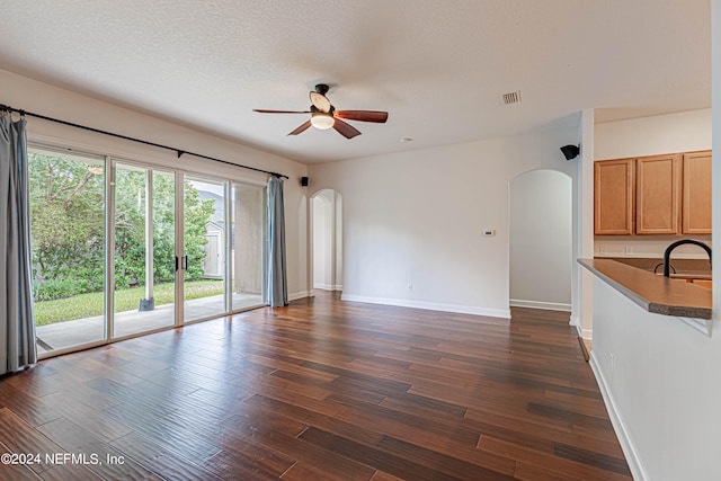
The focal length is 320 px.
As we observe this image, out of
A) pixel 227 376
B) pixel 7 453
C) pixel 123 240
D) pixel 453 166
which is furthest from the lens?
pixel 453 166

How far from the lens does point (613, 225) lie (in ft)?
13.6

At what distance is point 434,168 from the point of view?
5.65 meters

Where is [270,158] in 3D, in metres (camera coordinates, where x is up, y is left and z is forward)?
(1.58, 1.72, 6.07)

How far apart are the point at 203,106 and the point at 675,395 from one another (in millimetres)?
4687

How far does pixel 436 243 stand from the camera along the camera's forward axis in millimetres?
5625

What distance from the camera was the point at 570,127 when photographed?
460 centimetres

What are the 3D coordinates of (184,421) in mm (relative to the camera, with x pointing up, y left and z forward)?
(-1279, 1243, 2223)

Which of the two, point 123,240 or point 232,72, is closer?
point 232,72

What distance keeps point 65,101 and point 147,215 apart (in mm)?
1467

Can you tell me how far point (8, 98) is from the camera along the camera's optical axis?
3.06 metres

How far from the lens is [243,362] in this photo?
3273mm

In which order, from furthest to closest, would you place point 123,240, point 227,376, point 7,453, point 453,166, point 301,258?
point 301,258 → point 453,166 → point 123,240 → point 227,376 → point 7,453

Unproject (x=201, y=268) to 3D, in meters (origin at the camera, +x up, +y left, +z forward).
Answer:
(-0.44, 2.49, 4.93)

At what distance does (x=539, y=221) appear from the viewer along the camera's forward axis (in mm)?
5879

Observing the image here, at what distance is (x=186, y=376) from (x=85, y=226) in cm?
228

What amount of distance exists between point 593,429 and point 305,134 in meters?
4.65

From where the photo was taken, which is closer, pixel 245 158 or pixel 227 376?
pixel 227 376

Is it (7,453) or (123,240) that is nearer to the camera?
(7,453)

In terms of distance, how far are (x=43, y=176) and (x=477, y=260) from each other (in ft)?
19.0

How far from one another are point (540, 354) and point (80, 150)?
5658mm

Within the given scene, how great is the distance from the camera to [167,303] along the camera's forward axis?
4516 mm

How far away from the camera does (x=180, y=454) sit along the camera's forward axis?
189 centimetres
